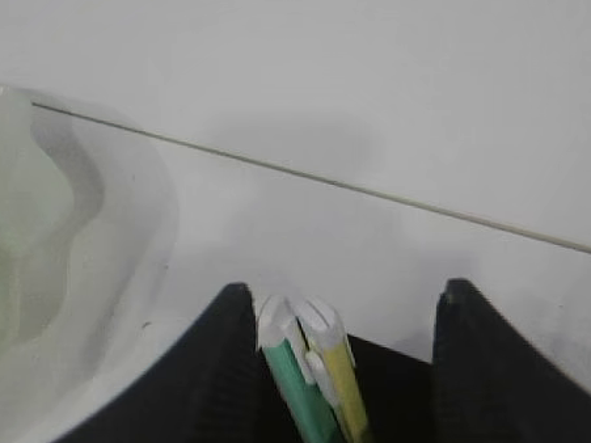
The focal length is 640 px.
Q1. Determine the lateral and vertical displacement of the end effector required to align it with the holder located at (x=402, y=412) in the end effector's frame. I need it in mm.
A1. To center the holder located at (x=402, y=412) on the tool axis, the gripper moves 21 millimetres to the right and 90 millimetres down.

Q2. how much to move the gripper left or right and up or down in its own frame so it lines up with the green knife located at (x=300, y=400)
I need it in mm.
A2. It's 13 millimetres to the left and 86 millimetres down.

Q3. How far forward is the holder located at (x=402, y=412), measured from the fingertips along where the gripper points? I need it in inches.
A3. Close to 2.4 inches.

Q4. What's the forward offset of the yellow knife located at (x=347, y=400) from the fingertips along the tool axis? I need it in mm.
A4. Still 64 millimetres.

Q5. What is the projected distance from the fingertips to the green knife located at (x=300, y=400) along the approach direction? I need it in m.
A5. 0.063 metres in the pointing direction.

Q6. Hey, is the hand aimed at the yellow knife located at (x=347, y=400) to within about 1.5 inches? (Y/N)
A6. N

